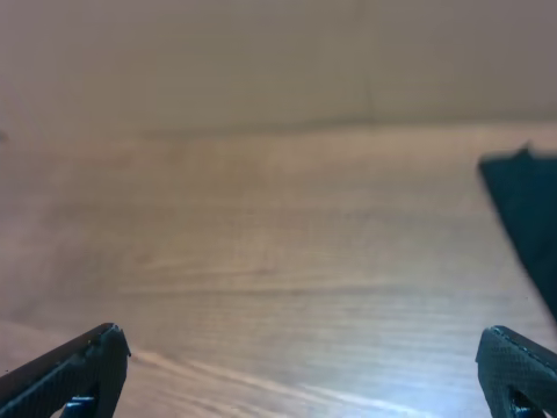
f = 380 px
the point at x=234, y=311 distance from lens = 45 cm
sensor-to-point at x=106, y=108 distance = 71 cm
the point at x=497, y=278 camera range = 37 cm
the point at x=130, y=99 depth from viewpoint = 67 cm
